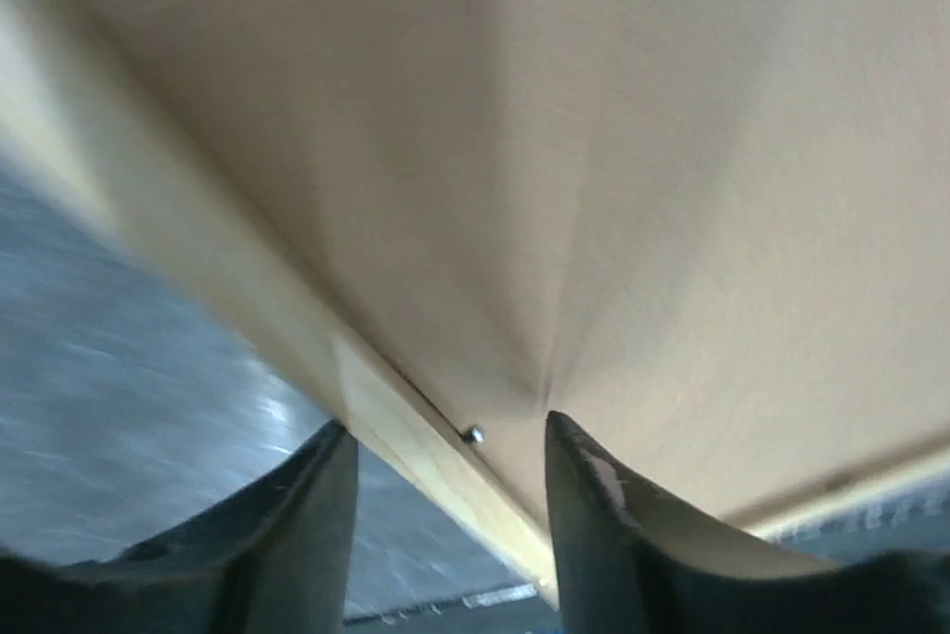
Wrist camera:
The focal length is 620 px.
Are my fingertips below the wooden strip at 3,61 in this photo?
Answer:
yes
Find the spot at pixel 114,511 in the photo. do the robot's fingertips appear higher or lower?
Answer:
higher
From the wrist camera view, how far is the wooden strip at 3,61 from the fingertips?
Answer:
approx. 10.6 cm
